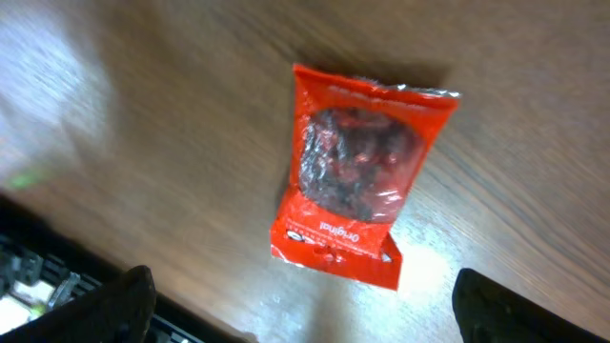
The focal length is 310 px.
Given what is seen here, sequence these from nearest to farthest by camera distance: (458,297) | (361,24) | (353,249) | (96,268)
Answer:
(458,297) < (361,24) < (353,249) < (96,268)

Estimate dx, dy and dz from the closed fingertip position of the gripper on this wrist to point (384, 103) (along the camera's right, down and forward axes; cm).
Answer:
(5.4, -7.9, 10.7)

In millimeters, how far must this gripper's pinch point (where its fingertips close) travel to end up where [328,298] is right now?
255

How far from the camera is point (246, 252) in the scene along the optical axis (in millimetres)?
321

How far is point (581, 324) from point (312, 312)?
0.252 metres

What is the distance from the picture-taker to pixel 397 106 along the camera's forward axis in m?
0.201

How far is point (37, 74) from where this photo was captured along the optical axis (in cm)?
27.6

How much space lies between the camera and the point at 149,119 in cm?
27.4

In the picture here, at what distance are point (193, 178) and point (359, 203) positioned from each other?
16.3 cm

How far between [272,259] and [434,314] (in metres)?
0.172

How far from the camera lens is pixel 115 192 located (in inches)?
12.59

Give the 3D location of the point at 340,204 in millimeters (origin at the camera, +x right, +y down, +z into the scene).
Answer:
(28, 25, 225)

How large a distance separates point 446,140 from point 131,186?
0.972 feet

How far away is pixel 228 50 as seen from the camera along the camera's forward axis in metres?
0.235

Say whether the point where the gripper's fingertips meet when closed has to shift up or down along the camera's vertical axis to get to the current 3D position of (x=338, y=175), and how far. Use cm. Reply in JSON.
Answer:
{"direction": "up", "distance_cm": 3.1}

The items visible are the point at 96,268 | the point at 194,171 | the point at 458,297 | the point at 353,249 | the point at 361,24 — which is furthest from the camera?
the point at 96,268

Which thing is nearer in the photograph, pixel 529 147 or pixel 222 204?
pixel 529 147

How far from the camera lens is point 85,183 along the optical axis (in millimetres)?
322

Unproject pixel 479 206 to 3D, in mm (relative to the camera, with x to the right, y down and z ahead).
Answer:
(145, 29, 250)

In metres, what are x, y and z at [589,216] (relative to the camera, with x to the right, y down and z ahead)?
(0.223, 0.036, 0.238)

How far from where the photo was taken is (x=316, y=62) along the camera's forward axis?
0.227 meters

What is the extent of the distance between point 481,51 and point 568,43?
5.0 centimetres

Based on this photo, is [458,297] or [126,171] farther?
[126,171]

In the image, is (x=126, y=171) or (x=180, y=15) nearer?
(x=180, y=15)

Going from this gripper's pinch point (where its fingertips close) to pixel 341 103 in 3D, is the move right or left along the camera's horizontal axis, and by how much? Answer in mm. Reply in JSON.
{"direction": "right", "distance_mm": 27}

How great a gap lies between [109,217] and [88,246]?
0.063 meters

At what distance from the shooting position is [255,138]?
0.863ft
